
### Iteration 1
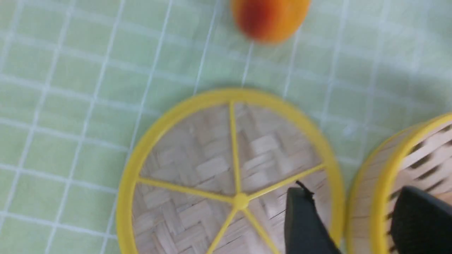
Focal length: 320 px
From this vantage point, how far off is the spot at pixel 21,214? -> Approx. 32cm.
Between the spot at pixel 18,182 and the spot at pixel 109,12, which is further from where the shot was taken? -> The spot at pixel 109,12.

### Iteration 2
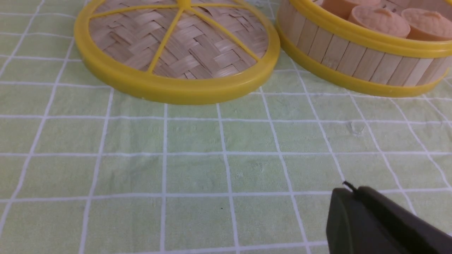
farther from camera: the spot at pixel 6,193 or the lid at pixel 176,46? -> The lid at pixel 176,46.
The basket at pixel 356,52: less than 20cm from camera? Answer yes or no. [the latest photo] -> No.
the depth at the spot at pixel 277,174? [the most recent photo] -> Approx. 25cm.
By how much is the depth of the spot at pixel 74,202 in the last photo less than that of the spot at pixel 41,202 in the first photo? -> 11cm.
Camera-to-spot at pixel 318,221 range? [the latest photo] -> Approx. 23cm.
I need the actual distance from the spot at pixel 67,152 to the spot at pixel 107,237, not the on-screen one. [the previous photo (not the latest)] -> Approx. 10cm.
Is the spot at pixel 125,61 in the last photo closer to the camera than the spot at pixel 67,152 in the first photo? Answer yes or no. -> Yes.
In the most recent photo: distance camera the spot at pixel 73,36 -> Approx. 34cm.
